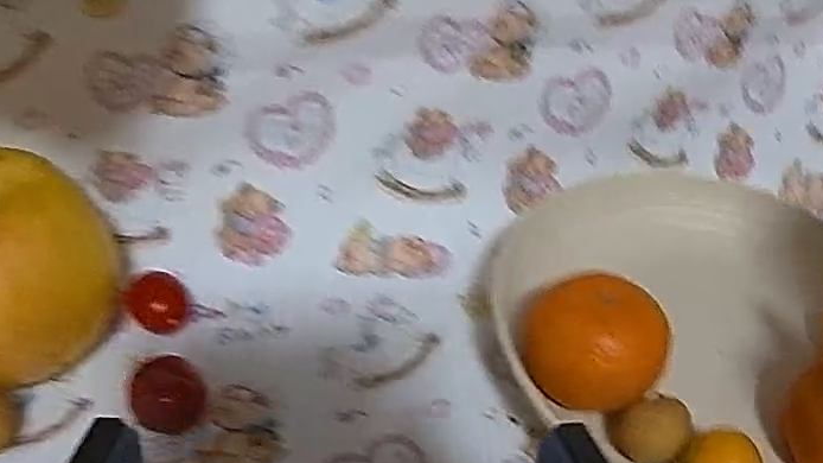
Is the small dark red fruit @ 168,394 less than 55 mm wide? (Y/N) Y
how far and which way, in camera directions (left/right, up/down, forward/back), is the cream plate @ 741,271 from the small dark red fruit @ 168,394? right by 240 mm, up by 38 mm and forward by 59 mm
